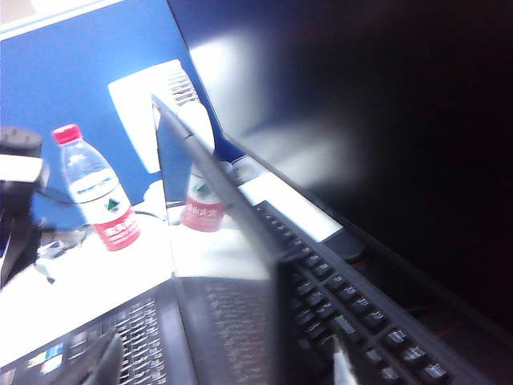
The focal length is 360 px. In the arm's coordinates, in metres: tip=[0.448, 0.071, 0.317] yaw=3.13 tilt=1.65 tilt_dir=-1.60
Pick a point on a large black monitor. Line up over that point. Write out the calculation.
Large black monitor: at (373, 102)
Where the gripper would land: below the picture
Gap right in the picture ≈ 0.065 m
Gap up in the picture ≈ 0.100 m
Picture right, in the arm's axes = (cos(yaw), sin(yaw)) = (cos(3.13), sin(3.13)) = (-1.000, 0.012)
Picture up, in the arm's axes = (-sin(yaw), cos(yaw)) = (-0.012, -1.000)
Move = gap right × picture right + gap up × picture up = 0.065 × (-1.000, 0.012) + 0.100 × (-0.012, -1.000) = (-0.066, -0.099) m
Target = tip + move = (0.448, 0.071) + (-0.066, -0.099) = (0.382, -0.028) m
Length of the move = √((-0.066)² + (-0.099)²) = 0.119 m
Lined up to begin with (within 0.02 m)? 0.119 ≥ 0.02, so no
